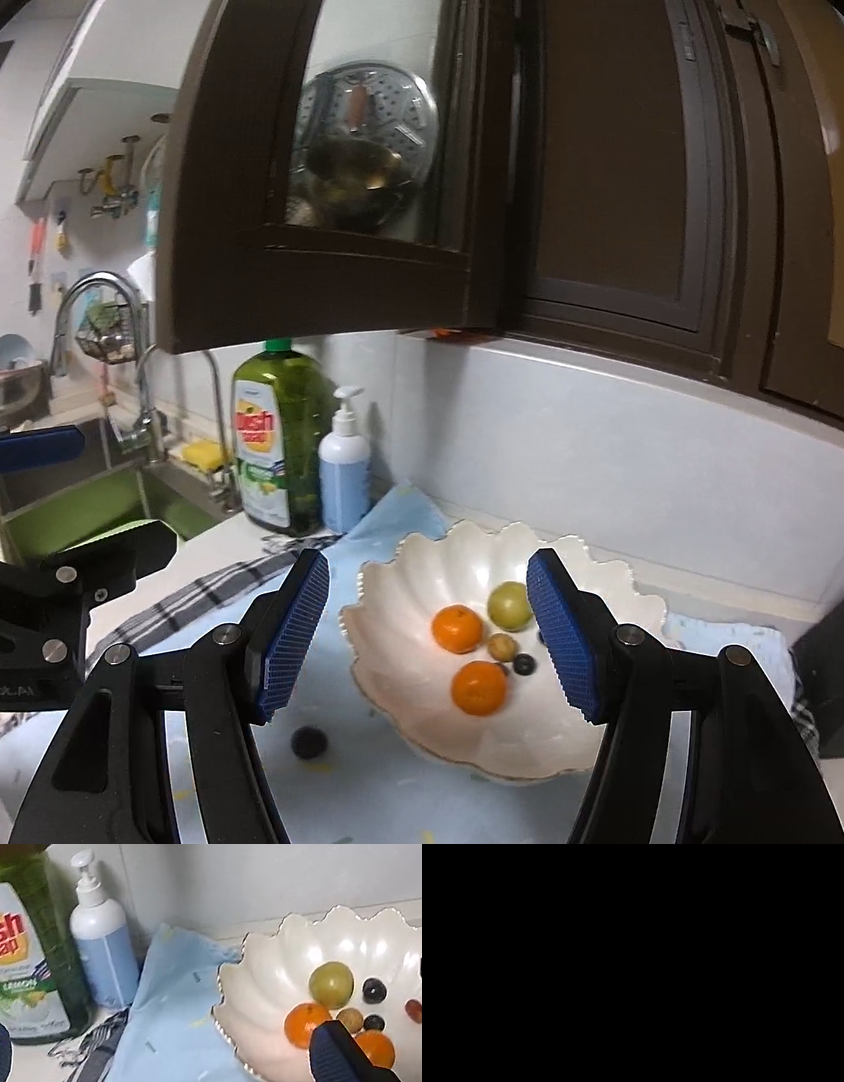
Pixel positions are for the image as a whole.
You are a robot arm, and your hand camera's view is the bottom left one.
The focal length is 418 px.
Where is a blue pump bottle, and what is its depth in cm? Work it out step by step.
Position in the image: (101, 935)
Edges: (74, 940), (127, 923)
Apparent size = √((127 - 74)² + (940 - 923)²) = 56 px
Actual size ≈ 5.7 cm
Distance from the camera = focal length × actual size / apparent size = 418 × 5.7 / 56 = 42.5 cm
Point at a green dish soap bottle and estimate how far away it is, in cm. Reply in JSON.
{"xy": [16, 952], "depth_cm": 38.2}
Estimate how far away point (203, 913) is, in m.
0.48
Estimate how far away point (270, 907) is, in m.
0.48
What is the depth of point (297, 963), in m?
0.45
